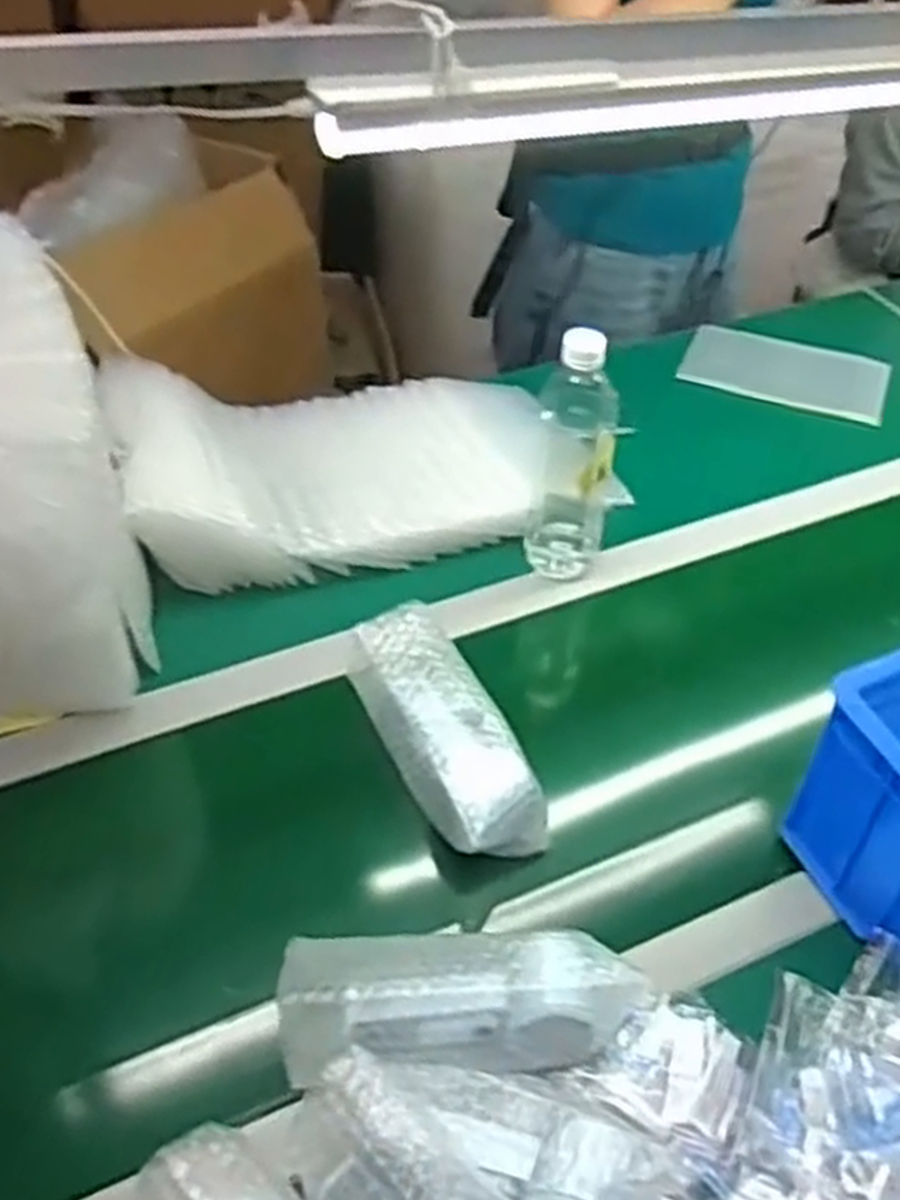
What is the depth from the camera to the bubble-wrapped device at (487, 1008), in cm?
63.7
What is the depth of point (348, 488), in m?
0.911
